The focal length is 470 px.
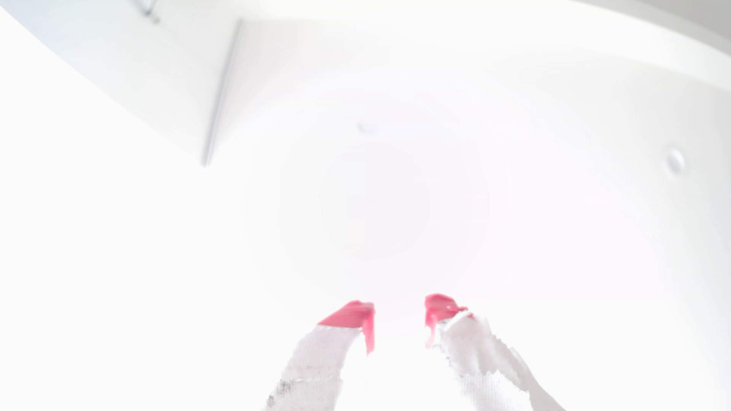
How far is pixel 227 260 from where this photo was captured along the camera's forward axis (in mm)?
231

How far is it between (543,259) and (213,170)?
0.174 metres

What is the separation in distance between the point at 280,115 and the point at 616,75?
189 millimetres

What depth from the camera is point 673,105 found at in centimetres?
22.3

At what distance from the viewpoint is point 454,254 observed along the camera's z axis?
223mm

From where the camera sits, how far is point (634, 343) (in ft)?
0.700

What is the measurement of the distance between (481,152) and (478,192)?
20mm

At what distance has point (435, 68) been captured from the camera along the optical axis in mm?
232

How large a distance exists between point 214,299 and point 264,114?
0.102 m

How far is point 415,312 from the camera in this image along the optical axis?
0.222 metres

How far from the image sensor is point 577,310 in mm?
217

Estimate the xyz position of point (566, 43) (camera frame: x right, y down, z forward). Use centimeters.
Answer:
(10.3, -9.8, 23.2)

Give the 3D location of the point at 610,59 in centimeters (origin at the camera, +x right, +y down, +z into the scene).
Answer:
(13.2, -9.1, 23.0)

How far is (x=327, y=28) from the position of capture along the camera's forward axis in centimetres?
23.6

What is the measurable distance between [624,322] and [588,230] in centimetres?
5.6

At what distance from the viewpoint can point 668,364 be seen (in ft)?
0.690

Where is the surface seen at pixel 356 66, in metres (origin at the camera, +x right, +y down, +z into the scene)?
(-0.014, -0.077, 0.234)

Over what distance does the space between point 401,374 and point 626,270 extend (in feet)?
0.424
